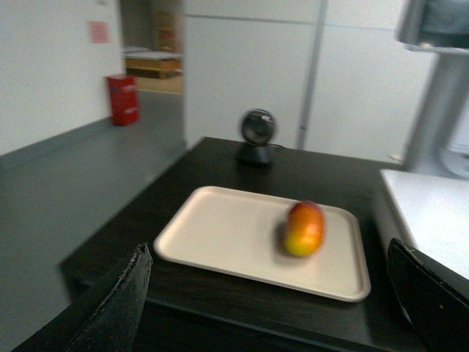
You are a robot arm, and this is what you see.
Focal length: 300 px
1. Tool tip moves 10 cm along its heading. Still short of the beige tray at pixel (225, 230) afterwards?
Yep.
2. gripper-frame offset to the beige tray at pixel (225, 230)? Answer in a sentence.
You'd move 3.6 cm left, 24.9 cm down and 30.8 cm forward.
